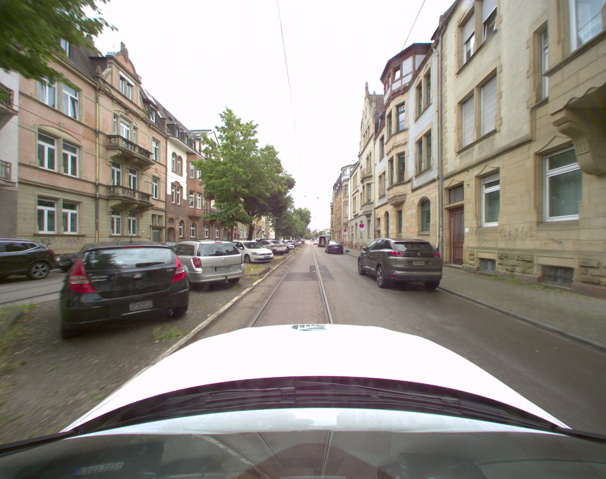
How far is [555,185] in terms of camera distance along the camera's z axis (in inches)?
269

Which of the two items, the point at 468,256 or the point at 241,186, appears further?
the point at 241,186

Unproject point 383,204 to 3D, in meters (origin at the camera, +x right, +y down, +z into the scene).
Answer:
(7.02, -3.03, 20.82)

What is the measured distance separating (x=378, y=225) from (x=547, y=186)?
54.2ft

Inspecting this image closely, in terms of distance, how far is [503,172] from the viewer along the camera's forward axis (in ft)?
26.0

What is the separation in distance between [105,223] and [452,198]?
2276 centimetres

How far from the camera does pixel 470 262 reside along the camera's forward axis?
31.1ft

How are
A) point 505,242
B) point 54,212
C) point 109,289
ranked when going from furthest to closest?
1. point 54,212
2. point 505,242
3. point 109,289

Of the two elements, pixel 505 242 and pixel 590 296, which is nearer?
pixel 590 296

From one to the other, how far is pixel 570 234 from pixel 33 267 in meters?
17.8

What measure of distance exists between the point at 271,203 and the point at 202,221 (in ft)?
54.2

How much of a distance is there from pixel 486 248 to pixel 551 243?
2331 mm

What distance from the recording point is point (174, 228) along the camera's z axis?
2548cm

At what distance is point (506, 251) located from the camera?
7775 mm

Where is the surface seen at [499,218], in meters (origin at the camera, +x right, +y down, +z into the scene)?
(6.85, -0.71, 8.07)

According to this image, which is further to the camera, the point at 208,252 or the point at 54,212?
the point at 54,212

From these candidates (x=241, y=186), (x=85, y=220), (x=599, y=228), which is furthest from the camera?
(x=85, y=220)

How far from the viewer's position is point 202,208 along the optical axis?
30.4 meters

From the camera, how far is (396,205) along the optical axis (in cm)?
1762

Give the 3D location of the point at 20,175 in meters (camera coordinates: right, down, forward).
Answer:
(-15.00, -3.23, 11.85)

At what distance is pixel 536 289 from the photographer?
249 inches

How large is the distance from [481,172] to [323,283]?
7.66m

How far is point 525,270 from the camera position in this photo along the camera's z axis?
7039 millimetres
